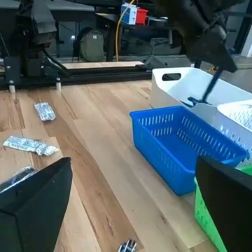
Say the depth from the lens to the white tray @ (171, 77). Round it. It's roughly 56 centimetres from the lens.
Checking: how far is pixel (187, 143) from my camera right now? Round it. 41 centimetres or so.
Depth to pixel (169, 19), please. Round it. Roughly 37 centimetres.
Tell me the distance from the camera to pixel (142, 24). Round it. Looks like 218 centimetres.
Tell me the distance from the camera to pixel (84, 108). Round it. Roughly 49 centimetres.
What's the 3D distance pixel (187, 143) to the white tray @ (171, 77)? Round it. That's roughly 21 centimetres.
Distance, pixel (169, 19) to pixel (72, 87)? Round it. Looks like 30 centimetres.
